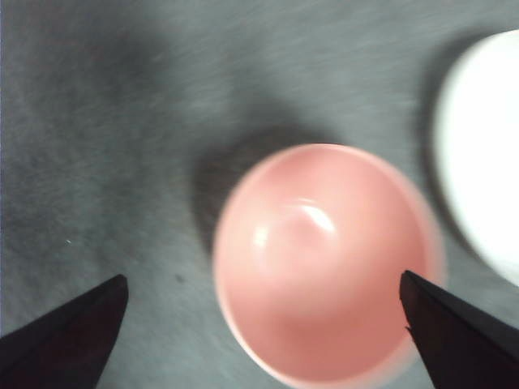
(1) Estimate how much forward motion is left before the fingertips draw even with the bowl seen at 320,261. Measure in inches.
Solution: 4.1 in
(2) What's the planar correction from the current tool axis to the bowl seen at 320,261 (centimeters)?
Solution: 3.5 cm to the right; 5.3 cm down
